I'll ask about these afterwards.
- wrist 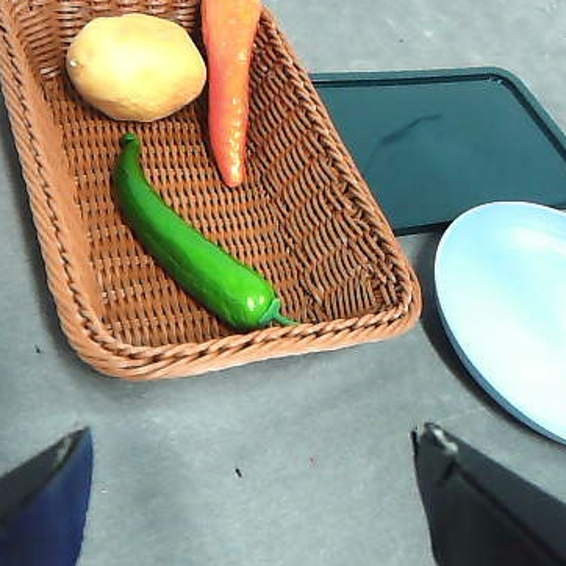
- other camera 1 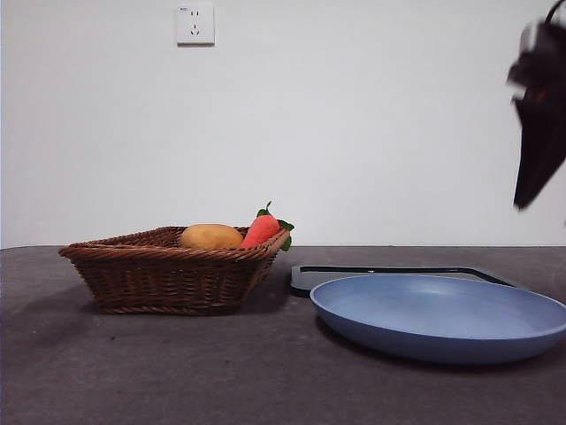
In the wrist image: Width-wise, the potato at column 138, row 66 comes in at 8 cm.
